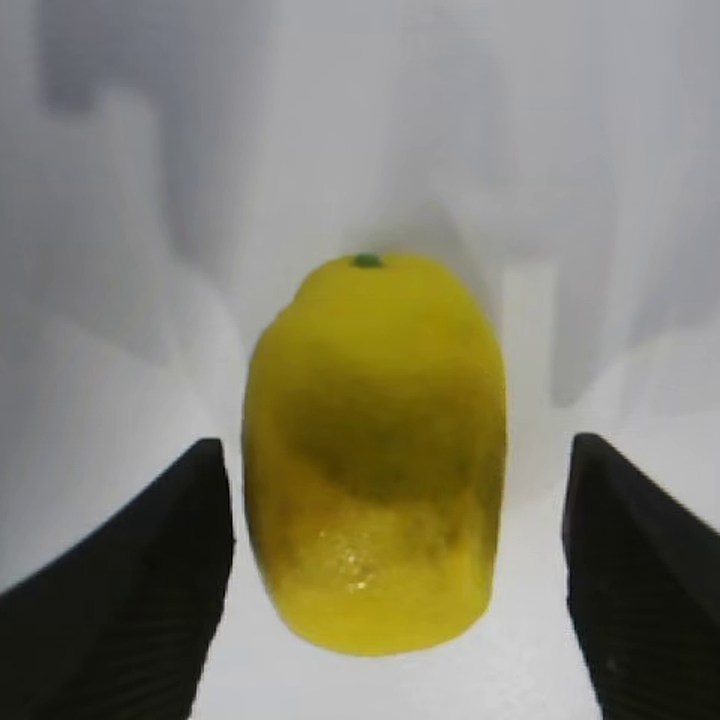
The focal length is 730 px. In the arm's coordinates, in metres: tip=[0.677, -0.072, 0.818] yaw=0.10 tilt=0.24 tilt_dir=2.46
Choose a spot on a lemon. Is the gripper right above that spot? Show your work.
Lemon: at (374, 458)
Where the gripper would land: (392, 487)
Error right in the image ≈ -0.001 m
Error up in the image ≈ 0.008 m
Image right, in the arm's axes = (cos(yaw), sin(yaw)) = (cos(0.10), sin(0.10)) = (0.995, 0.100)
Image up, in the arm's axes = (-sin(yaw), cos(yaw)) = (-0.100, 0.995)
Move = error right * image right + error up * image up = -0.001 * (0.995, 0.100) + 0.008 * (-0.100, 0.995) = (-0.002, 0.008) m
Goal = tip + move = (0.677, -0.072) + (-0.002, 0.008) = (0.675, -0.064) m
Length of the move = sqrt((-0.002)^2 + 0.008^2) = 0.008 m
Lined up (within 0.02 m)? 0.008 < 0.02, so yes
